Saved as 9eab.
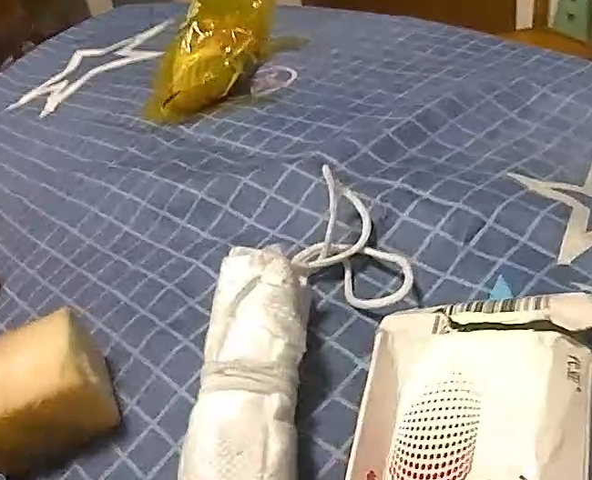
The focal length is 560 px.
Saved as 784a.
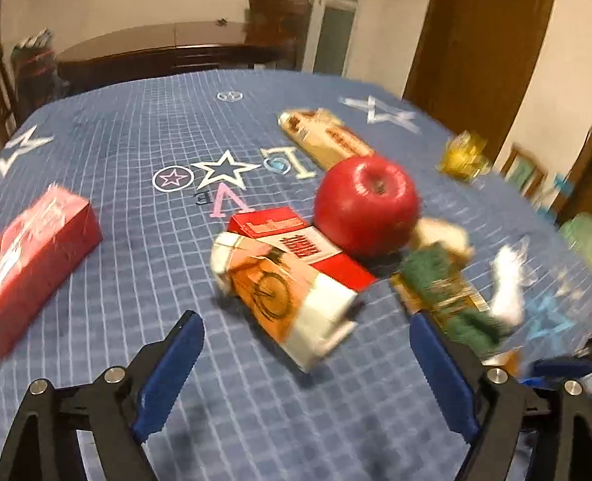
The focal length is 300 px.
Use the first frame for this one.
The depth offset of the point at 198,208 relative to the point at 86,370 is 7.9 cm.
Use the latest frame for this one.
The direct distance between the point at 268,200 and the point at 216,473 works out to 21.5 cm.
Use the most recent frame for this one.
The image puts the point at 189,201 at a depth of 24.8 cm.
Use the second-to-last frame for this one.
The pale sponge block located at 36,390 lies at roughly 14.8 cm from the camera.
